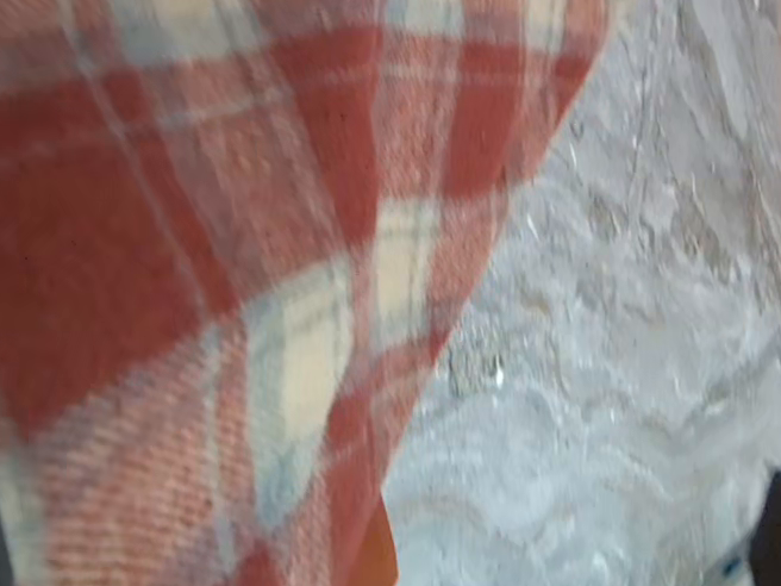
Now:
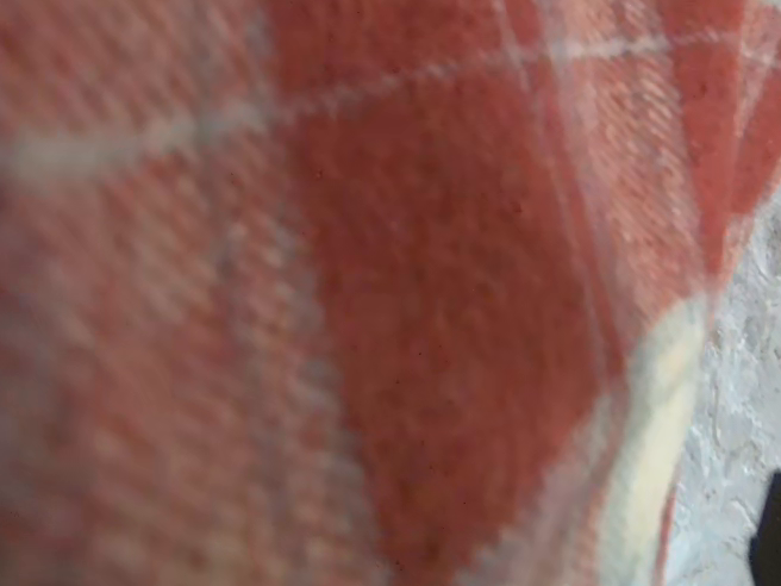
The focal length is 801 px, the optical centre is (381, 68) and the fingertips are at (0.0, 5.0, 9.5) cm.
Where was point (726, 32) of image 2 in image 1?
[348, 71]
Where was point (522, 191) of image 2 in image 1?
[113, 210]
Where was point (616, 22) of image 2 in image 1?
[244, 85]
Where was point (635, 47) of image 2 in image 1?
[263, 99]
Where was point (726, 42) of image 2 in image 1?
[349, 78]
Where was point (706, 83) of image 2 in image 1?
[329, 111]
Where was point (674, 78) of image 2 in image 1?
[299, 113]
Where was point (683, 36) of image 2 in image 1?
[304, 82]
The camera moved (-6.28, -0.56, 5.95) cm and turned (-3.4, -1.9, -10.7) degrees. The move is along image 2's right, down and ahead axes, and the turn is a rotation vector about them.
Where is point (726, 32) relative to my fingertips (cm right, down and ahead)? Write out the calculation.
In image 1: (348, 71)
Lens distortion: small
Corrected for the turn = (348, 71) rotated by (3.4, 1.9, 10.7) degrees = (379, 20)
Disparity in x = 379 - 726 = -347 px
Pixels from centre = 379 - 381 = -2 px
Depth = (focal length × move right - pixels from centre × move ahead) / disparity = (801 × (-6.28) - (-2) × 5.95) / (-347) = (-5030.28 - (-11.9)) / (-347) = -5018.38 / (-347) = 14.5 cm
Right of the camera = (x - centre x) × depth / focal length = (726 - 381) × 14.5 / 801 = 6.2 cm
Down from the camera = (y - centre y) × depth / focal length = (32 - 68) × 14.5 / 801 = -0.7 cm
From the fingertips = (right, down, depth) - fingertips = (6.2, -0.7, 14.5) - (0.0, 5.0, 9.5) = (6.2, -5.7, 5.0) cm
Between the fingers? no
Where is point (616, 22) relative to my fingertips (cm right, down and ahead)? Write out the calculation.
In image 1: (244, 85)
Lens distortion: small
Corrected for the turn = (244, 85) rotated by (3.4, 1.9, 10.7) degrees = (275, 15)
Disparity in x = 275 - 616 = -341 px
Pixels from centre = 275 - 381 = -106 px
Depth = (focal length × move right - pixels from centre × move ahead) / disparity = (801 × (-6.28) - (-106) × 5.95) / (-341) = (-5030.28 - (-630.7)) / (-341) = -4399.58 / (-341) = 12.9 cm
Right of the camera = (x - centre x) × depth / focal length = (616 - 381) × 12.9 / 801 = 3.8 cm
Down from the camera = (y - centre y) × depth / focal length = (22 - 68) × 12.9 / 801 = -0.7 cm
From the fingertips = (right, down, depth) - fingertips = (3.8, -0.7, 12.9) - (0.0, 5.0, 9.5) = (3.8, -5.7, 3.4) cm
Between the fingers? no
